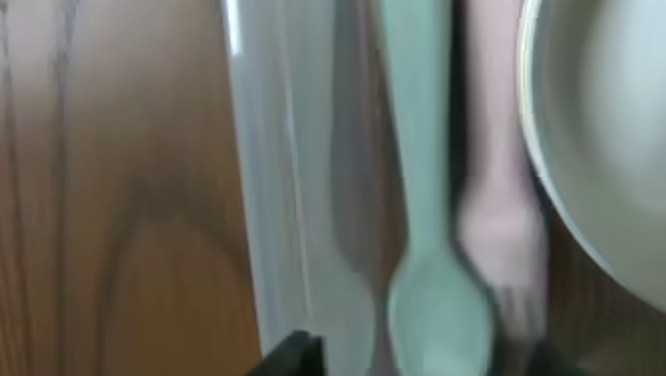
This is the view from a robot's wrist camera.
please estimate depth for the surface at (183, 307)
(in cm) Answer in a sentence. The picture puts the surface at (183, 307) at a depth of 23.0 cm.
please estimate depth for the surface at (368, 339)
(in cm) Answer in a sentence. The picture puts the surface at (368, 339) at a depth of 22.4 cm.
please estimate depth for the surface at (116, 186)
(in cm) Answer in a sentence. The picture puts the surface at (116, 186) at a depth of 22.0 cm.
please estimate depth for the surface at (551, 319)
(in cm) Answer in a sentence. The picture puts the surface at (551, 319) at a depth of 21.2 cm.
